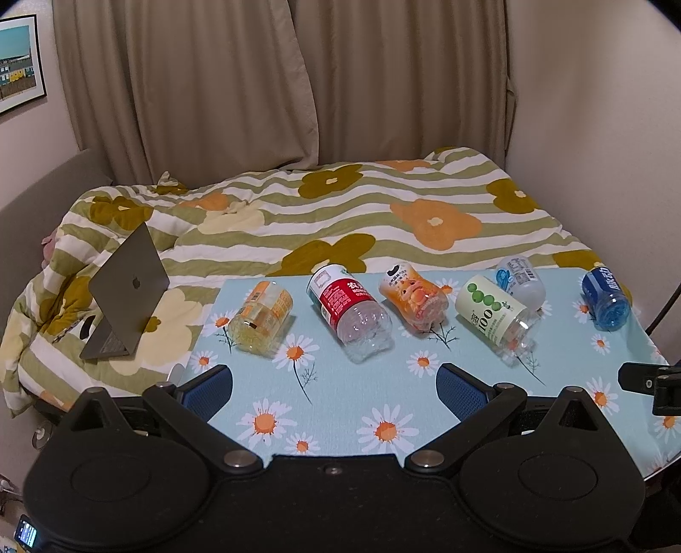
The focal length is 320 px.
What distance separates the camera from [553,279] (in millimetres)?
447

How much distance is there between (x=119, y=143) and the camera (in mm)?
1215

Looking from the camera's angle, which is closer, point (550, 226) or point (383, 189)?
point (550, 226)

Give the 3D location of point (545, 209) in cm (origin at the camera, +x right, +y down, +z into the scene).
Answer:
(87.9, -35.7, 107.0)

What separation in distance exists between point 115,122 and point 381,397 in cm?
171.3

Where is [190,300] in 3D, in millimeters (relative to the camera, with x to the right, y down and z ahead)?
(-377, 14, 776)

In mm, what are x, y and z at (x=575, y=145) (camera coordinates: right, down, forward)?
(861, -534, 789)

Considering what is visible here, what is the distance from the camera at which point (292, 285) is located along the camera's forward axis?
49.1cm

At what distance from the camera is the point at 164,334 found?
26.74 inches

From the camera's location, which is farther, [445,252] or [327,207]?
[327,207]

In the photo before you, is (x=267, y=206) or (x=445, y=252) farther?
(x=267, y=206)

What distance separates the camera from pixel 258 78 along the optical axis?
1097 millimetres

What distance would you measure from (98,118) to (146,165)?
0.404m

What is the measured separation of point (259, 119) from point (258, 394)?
1.277 metres

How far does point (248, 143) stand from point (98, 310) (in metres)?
0.979

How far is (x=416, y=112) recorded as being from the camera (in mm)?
1300

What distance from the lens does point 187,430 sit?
6.9cm

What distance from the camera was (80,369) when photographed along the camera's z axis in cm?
63.3

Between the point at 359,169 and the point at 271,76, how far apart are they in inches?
22.49

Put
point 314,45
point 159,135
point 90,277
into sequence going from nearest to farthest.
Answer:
point 90,277
point 314,45
point 159,135

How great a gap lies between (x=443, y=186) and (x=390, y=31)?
0.746m

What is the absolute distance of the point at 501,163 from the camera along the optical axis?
1303 mm

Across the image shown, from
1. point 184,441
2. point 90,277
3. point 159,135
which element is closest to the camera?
point 184,441
